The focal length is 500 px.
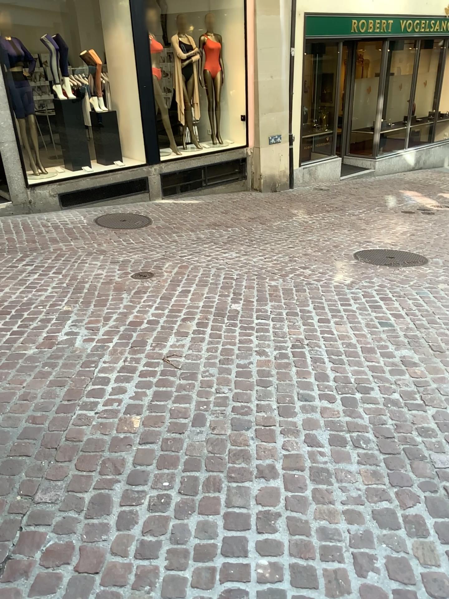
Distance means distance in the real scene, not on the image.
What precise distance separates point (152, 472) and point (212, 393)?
614mm

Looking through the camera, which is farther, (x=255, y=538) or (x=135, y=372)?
(x=135, y=372)

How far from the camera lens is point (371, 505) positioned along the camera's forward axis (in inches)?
73.5

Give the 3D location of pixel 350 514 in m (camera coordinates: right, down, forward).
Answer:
(0.46, 0.80, 1.83)

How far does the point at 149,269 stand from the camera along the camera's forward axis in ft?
14.4

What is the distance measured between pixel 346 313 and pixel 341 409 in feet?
3.94

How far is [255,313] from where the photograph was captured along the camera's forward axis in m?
3.48

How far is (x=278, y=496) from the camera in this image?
6.26ft

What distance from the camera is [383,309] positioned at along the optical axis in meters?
3.59

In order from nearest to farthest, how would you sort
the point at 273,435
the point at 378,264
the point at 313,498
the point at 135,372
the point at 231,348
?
1. the point at 313,498
2. the point at 273,435
3. the point at 135,372
4. the point at 231,348
5. the point at 378,264

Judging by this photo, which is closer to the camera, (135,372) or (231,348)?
(135,372)

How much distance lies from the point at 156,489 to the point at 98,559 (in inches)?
13.3

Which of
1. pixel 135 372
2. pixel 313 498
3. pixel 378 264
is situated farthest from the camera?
pixel 378 264

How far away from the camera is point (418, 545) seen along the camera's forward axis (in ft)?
5.62

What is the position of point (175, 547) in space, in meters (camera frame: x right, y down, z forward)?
(-0.17, 0.86, 1.71)

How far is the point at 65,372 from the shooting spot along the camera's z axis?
106 inches

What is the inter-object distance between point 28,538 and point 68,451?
41 cm

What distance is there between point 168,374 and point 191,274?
170 centimetres

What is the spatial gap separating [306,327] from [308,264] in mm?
1390

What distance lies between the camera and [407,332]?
3219 millimetres

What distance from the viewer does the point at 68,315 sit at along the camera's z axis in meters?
3.39

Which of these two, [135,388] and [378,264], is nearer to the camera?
[135,388]

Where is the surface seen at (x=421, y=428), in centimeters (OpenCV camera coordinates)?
(90, 60, 229)
